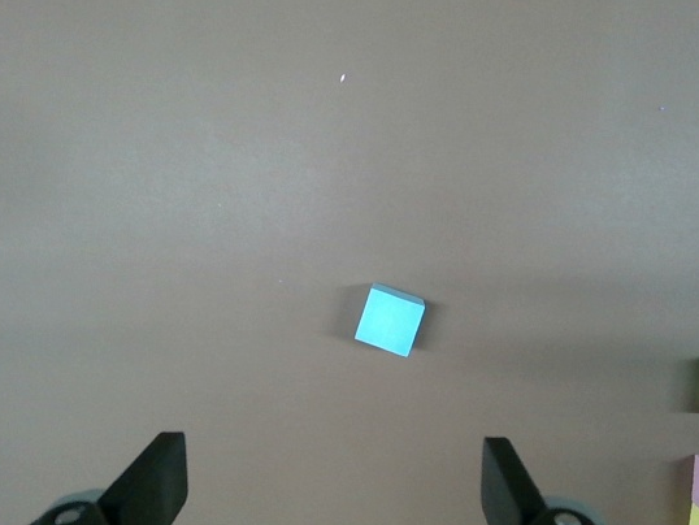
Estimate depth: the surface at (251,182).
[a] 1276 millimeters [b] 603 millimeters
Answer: b
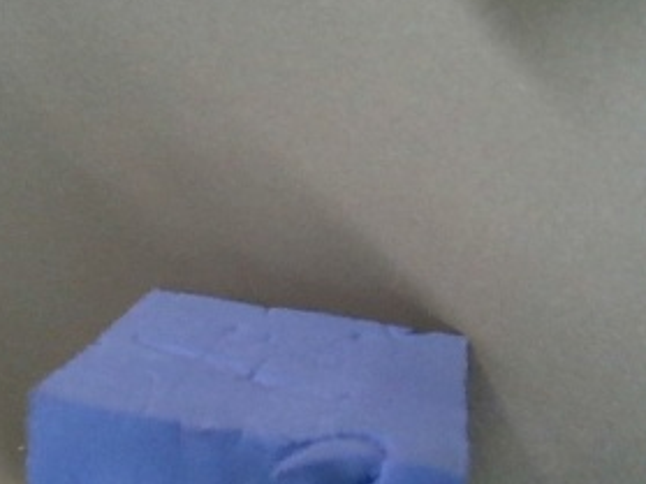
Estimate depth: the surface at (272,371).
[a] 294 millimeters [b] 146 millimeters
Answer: b
